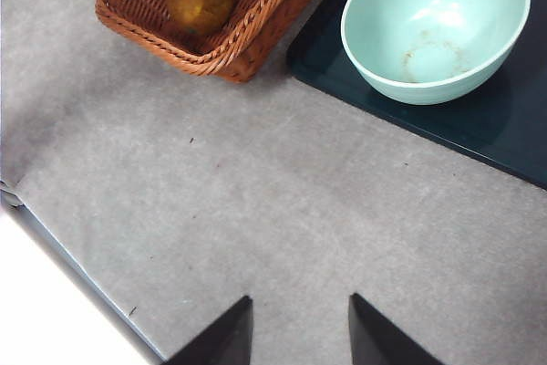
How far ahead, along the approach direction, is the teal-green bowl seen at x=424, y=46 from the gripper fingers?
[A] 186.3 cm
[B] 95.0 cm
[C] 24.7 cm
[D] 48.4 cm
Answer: C
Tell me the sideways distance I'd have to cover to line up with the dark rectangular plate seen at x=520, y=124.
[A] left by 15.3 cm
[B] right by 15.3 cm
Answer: B
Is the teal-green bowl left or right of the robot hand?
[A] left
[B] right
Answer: B
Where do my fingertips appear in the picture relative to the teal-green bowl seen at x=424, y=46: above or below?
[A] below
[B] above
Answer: A
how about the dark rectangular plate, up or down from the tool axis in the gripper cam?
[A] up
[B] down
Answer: A
